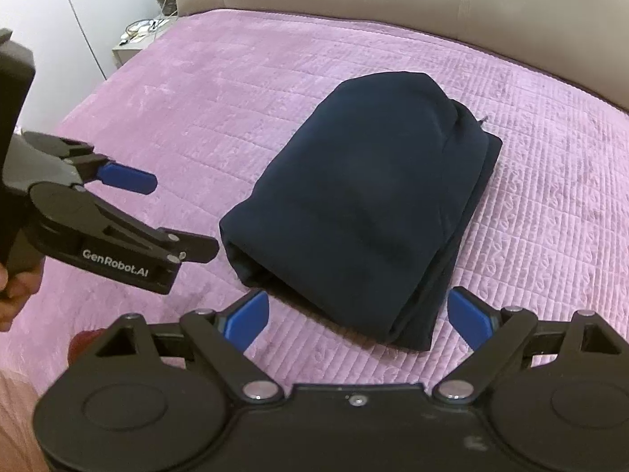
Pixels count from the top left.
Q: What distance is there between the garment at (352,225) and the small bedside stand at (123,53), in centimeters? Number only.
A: 149.9
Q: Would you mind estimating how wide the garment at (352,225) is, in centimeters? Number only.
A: 23.1
